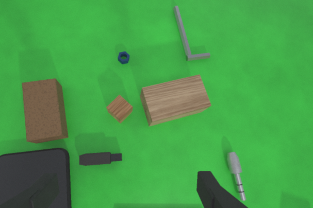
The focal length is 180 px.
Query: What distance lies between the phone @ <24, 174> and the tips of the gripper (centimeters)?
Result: 12
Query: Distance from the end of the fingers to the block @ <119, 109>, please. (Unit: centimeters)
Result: 9
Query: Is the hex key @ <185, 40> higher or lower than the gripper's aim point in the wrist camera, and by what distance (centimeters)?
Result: up 12
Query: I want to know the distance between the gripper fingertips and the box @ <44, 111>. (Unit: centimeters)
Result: 12
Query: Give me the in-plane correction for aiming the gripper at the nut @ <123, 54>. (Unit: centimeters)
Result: left 2; up 9
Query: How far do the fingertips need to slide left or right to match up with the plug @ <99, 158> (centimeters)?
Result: left 4
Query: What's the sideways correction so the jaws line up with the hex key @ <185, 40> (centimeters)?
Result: right 6
